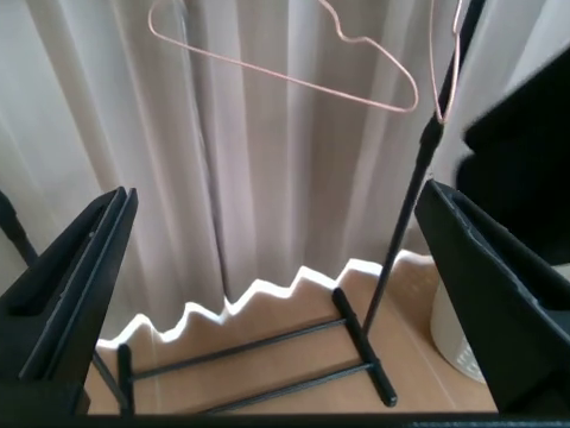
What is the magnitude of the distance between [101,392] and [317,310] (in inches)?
30.19

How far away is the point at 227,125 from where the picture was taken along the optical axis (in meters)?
0.875

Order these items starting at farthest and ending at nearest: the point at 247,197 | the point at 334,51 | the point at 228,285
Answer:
the point at 228,285, the point at 247,197, the point at 334,51

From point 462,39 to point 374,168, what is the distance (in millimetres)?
615

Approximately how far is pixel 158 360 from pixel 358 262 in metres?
0.817

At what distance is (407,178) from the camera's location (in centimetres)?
123.2

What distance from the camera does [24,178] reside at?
0.786m

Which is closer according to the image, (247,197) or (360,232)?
(247,197)

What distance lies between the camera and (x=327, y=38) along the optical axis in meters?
0.841

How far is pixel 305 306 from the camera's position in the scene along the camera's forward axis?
142.1 cm

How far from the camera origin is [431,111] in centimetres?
106.2

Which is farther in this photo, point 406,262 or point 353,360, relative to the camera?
point 406,262

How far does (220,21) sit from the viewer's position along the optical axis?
72.3cm

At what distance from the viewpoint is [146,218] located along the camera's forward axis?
983 millimetres

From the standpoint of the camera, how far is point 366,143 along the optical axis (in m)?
1.072

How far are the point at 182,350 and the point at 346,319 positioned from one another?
0.570 metres

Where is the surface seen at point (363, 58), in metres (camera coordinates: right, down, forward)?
(0.173, -0.344, 0.876)

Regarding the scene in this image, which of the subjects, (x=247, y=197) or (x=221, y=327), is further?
(x=221, y=327)

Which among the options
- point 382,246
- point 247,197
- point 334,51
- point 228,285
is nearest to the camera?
point 334,51

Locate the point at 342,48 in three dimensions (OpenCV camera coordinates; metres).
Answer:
(0.125, -0.365, 0.865)

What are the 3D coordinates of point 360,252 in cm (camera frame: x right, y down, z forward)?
(28.1, 14.5, 150.4)

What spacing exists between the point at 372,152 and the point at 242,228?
1.420 ft

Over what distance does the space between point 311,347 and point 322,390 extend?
14.2 cm
